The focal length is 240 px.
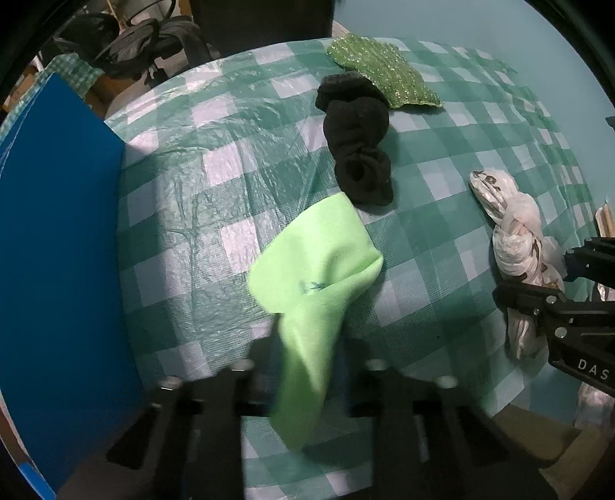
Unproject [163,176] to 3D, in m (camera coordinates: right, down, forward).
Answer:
(-0.103, -0.060, 0.141)

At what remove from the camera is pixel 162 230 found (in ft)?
0.441

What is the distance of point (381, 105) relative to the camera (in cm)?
11.3

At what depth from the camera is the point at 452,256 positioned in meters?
0.132

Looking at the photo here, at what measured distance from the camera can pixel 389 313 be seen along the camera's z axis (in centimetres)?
12.6

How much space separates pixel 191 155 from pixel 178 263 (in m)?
0.078

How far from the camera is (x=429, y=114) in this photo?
0.151m

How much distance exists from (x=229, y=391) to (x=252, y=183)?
11.6 centimetres

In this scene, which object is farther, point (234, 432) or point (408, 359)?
point (408, 359)

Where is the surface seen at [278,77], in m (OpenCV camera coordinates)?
(-0.024, -0.154, 0.155)

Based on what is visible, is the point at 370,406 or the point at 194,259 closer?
the point at 370,406

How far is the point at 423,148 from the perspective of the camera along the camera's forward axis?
0.475ft

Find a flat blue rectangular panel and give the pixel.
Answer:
(57, 269)

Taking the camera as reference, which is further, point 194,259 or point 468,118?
point 468,118

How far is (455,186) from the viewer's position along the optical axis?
0.459 ft

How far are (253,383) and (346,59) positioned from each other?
0.739 ft

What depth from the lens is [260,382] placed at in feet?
0.239

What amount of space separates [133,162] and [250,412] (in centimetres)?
19.5
